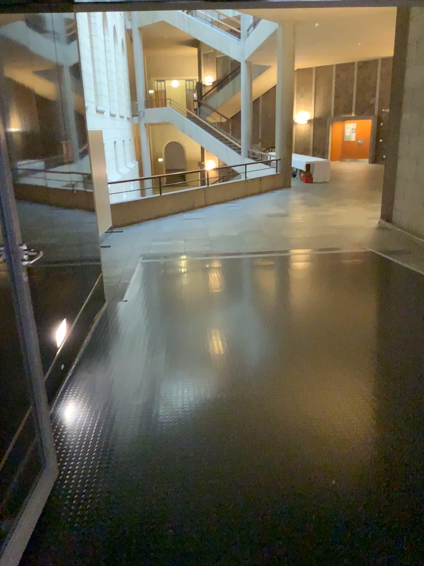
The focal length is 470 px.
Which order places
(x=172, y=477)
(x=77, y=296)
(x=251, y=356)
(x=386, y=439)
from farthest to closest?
1. (x=77, y=296)
2. (x=251, y=356)
3. (x=386, y=439)
4. (x=172, y=477)

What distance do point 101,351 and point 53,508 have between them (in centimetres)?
175

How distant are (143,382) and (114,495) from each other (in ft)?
3.62

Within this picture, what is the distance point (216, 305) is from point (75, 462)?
2542 mm

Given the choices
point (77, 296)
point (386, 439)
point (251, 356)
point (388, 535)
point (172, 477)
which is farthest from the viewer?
point (77, 296)

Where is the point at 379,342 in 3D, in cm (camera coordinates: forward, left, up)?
(361, -130, -51)

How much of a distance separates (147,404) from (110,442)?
0.42 m

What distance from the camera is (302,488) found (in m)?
2.09

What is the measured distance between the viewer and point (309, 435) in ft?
8.10

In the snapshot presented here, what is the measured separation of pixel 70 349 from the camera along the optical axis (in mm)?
3328

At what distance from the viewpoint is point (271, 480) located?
2150mm

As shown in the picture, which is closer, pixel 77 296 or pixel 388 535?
pixel 388 535

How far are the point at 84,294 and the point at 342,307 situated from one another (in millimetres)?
2370

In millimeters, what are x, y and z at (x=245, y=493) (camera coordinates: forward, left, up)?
(2076, -150, -955)

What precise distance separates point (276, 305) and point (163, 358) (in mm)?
1478

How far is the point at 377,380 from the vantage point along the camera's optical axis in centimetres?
305

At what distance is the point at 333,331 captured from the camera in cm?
387

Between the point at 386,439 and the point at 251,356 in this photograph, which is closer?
the point at 386,439

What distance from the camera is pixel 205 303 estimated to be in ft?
15.5

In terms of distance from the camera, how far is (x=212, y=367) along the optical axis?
3.36m

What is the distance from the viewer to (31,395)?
1972 mm

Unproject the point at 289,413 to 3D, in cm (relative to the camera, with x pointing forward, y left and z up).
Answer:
(268, -45, -78)
